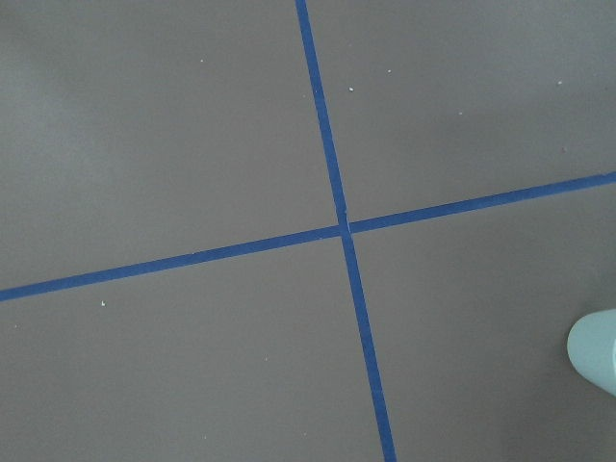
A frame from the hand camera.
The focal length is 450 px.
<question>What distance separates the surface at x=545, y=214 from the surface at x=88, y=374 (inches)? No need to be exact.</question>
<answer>They're about 16 in apart.</answer>
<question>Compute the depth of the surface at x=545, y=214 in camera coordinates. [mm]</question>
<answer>It's roughly 385 mm from the lens.</answer>
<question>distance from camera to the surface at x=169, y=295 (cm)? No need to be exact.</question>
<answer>It's about 39 cm away.</answer>
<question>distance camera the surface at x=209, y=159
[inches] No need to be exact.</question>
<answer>Its depth is about 16 in.</answer>
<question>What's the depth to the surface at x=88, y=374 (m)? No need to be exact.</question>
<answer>The camera is 0.38 m from the surface at x=88, y=374.</answer>
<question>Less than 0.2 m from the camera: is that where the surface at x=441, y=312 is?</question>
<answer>no</answer>
